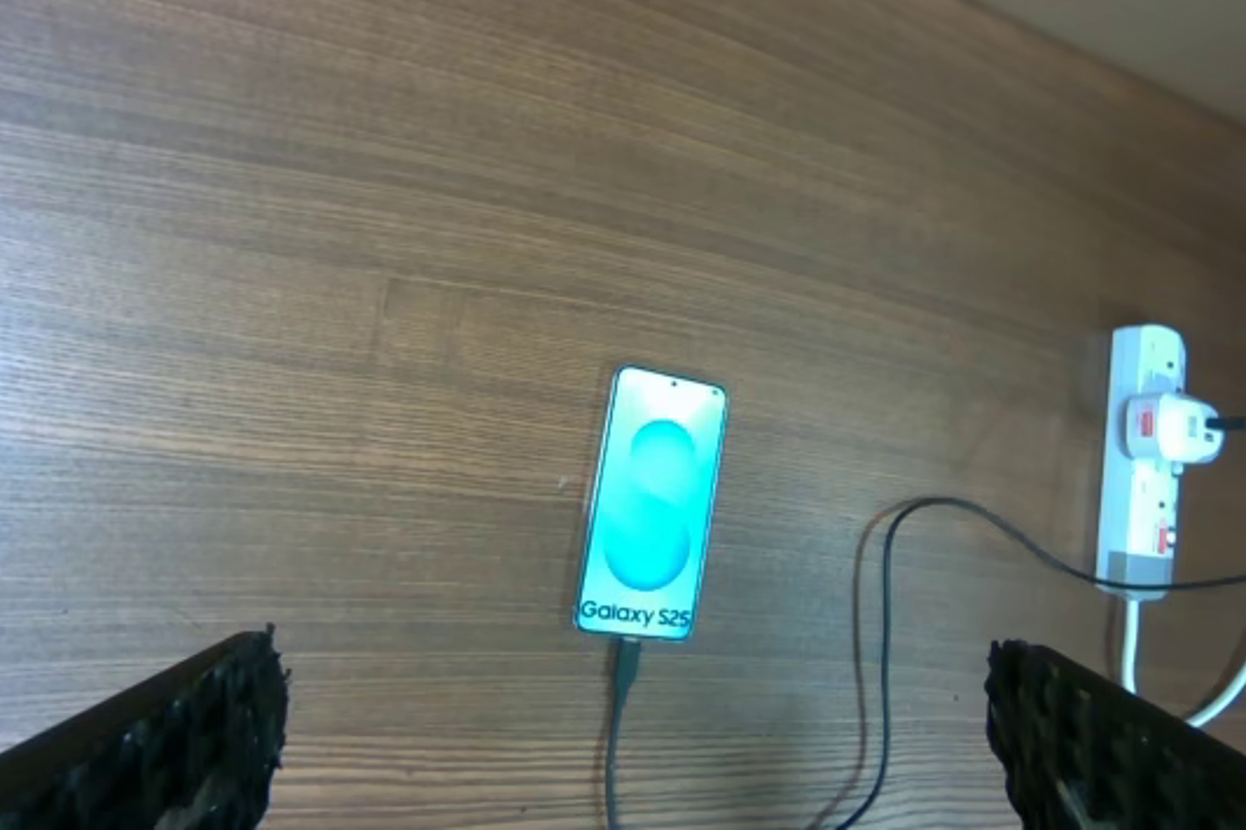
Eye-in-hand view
[request] If the robot picked up the white adapter at pixel (1160, 440), which horizontal direction would it need to carry it to reach the phone at pixel (667, 410)?
[reply] left
[request] Is the phone at pixel (667, 410) too wide for a parallel gripper with a 5 centimetres stroke?
[reply] yep
